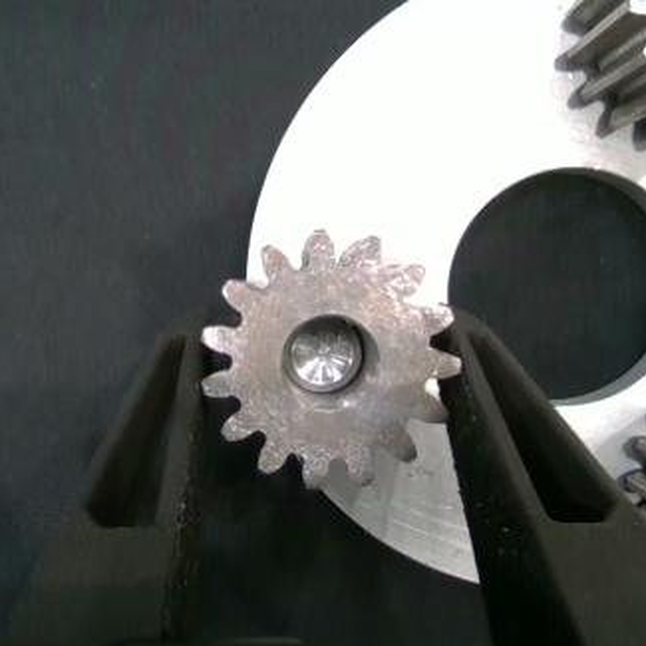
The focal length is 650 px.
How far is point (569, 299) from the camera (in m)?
0.141
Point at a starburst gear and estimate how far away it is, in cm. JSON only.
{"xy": [336, 358], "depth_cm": 11.0}
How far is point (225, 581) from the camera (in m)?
0.158
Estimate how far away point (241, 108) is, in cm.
14.2
